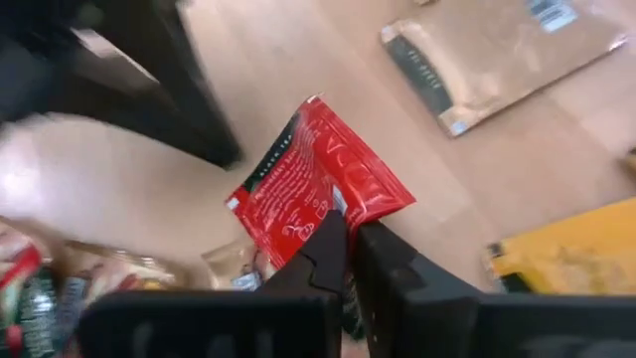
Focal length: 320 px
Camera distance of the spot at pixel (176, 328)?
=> about 1.4 in
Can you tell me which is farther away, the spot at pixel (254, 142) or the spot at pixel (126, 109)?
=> the spot at pixel (254, 142)
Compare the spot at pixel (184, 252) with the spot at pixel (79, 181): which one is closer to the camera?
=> the spot at pixel (184, 252)
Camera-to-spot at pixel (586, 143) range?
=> about 4.7 in
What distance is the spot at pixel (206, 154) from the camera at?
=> about 5.5 in
